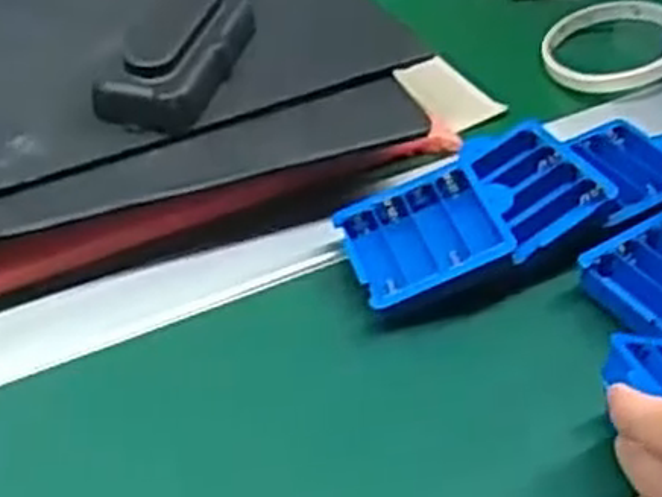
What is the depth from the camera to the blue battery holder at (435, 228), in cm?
50.6
